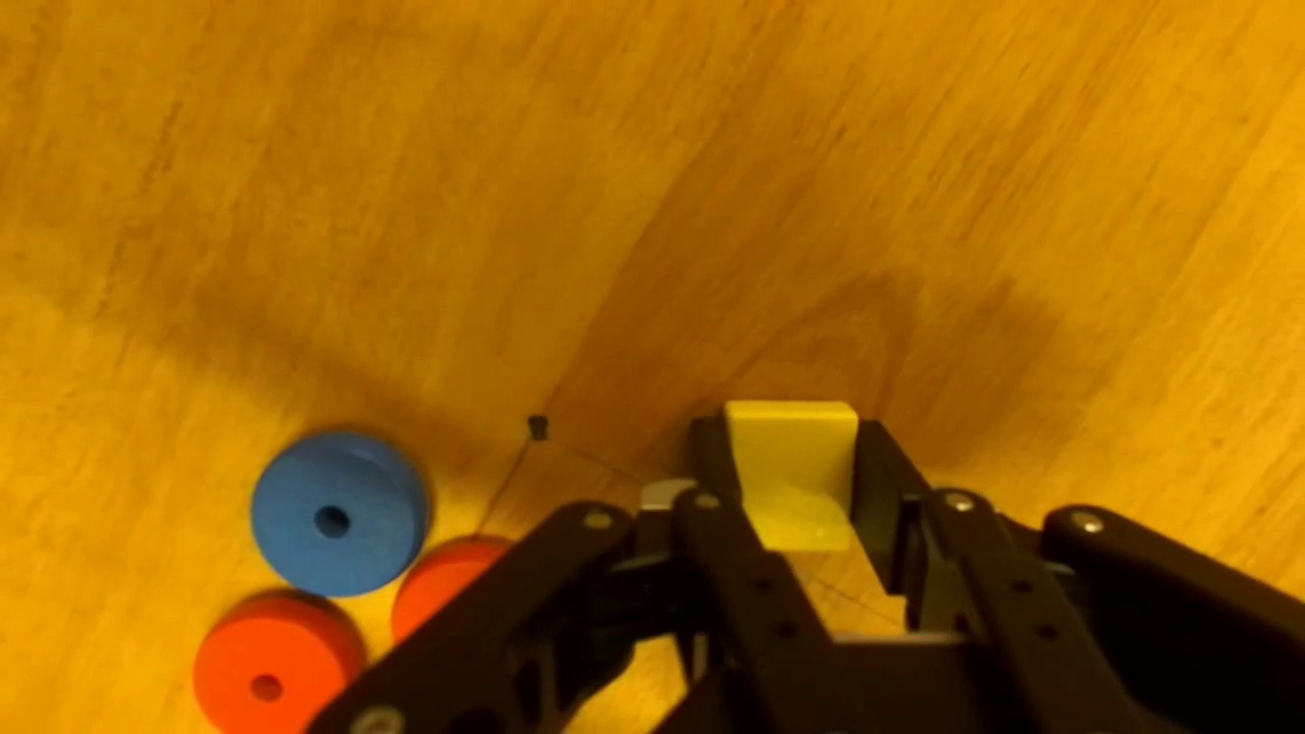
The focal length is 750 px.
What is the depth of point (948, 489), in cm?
13.1
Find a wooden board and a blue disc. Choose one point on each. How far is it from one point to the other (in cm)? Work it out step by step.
Wooden board: pixel (423, 220), depth ≈ 16.0 cm
Blue disc: pixel (342, 511), depth ≈ 17.2 cm
Gap across the image ≈ 6.8 cm
Depth gap = 17.2 - 16.0 = 1.2 cm
Total distance = sqrt(gap across the image^2 + depth gap^2) = sqrt(6.8^2 + 1.2^2) = 6.9 cm
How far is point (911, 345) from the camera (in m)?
0.17
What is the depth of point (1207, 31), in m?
0.15
